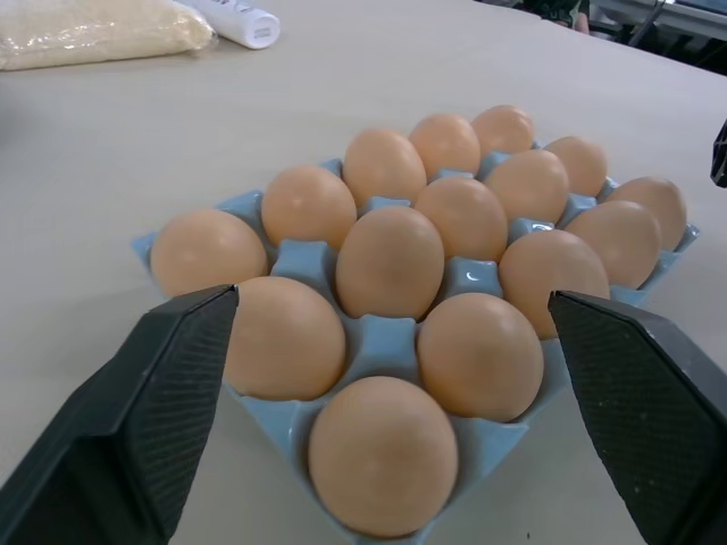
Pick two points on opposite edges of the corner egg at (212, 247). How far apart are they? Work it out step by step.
True size ≈ 3.7 cm
Edges: (150, 260), (258, 238)
Apparent size = √((258 - 150)² + (260 - 238)²) = 110 px
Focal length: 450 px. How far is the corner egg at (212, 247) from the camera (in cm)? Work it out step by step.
Distance from the camera = focal length × true size / apparent size = 450 × 3.7 / 110 = 15.1 cm
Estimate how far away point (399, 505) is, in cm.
10.4
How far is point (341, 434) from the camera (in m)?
0.111
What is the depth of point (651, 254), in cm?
18.5
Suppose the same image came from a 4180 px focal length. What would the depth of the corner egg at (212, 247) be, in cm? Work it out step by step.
Distance from the camera = focal length × true size / apparent size = 4180 × 3.7 / 110 = 140.6 cm
